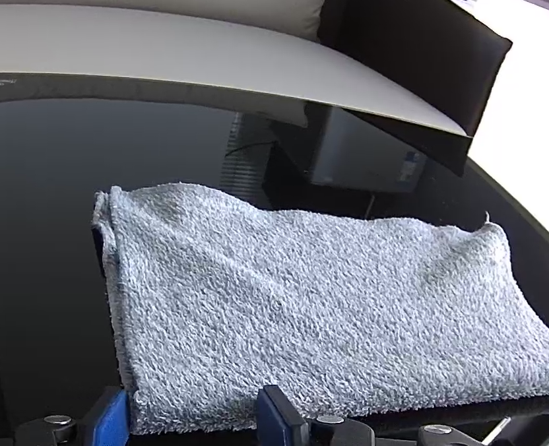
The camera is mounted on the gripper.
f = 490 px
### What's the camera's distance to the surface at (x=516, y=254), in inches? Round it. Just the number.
14

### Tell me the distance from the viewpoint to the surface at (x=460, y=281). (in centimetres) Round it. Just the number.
28

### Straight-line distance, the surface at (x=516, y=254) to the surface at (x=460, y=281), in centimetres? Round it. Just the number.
13

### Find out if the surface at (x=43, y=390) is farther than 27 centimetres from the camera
No

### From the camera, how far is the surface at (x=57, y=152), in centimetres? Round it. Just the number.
31

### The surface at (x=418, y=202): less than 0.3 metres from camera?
No

